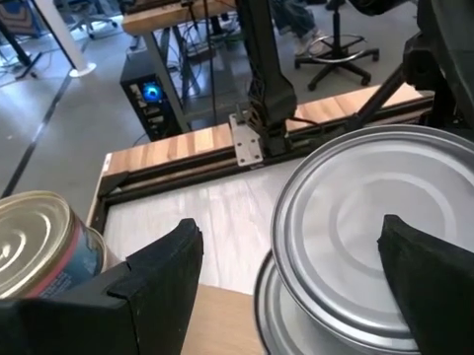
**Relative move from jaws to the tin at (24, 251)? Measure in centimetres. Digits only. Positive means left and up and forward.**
(14.3, -4.3, 5.7)

